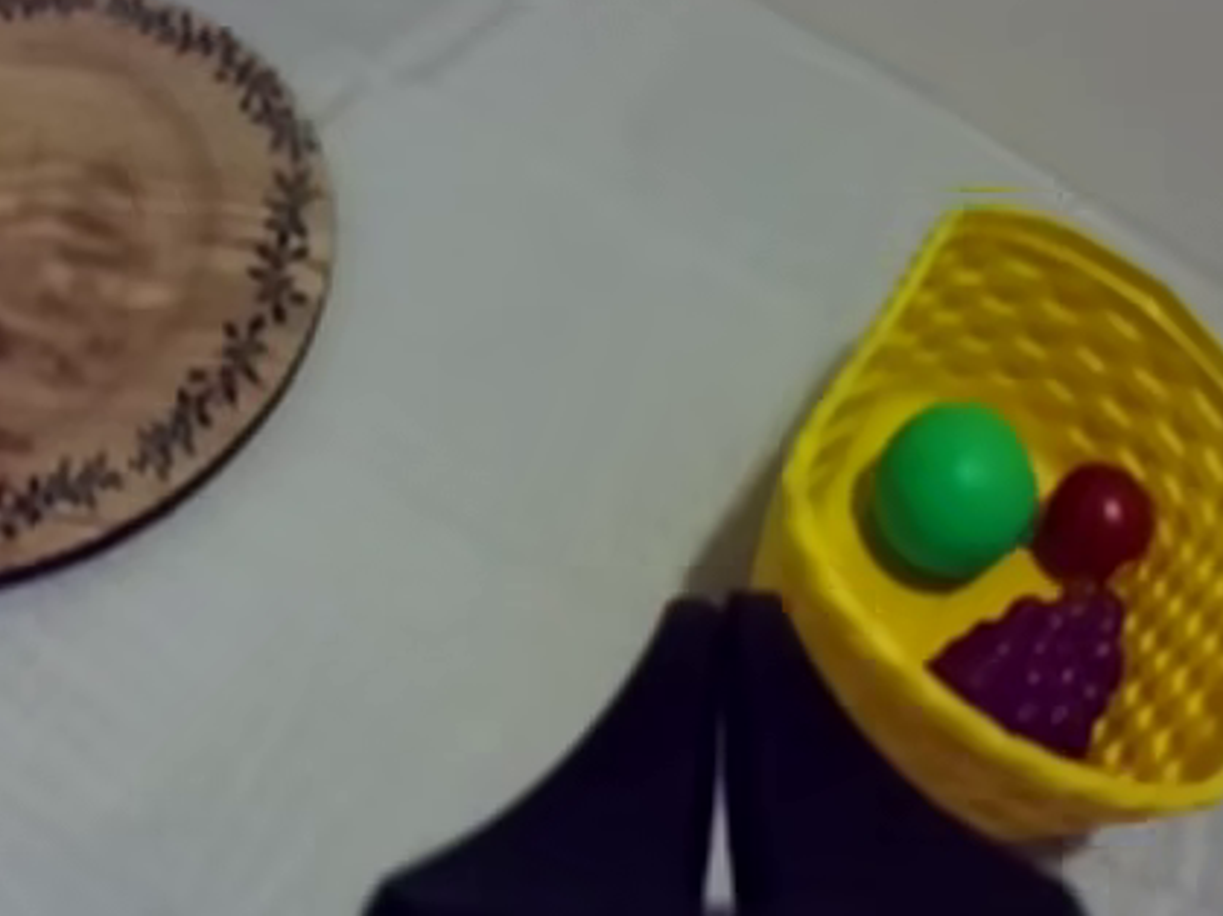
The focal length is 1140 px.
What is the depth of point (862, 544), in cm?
43.7
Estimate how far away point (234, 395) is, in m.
0.361
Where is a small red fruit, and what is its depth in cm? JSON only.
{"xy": [1096, 520], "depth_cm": 44.1}
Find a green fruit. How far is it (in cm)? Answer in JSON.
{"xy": [953, 491], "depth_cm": 41.3}
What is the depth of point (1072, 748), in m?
0.356
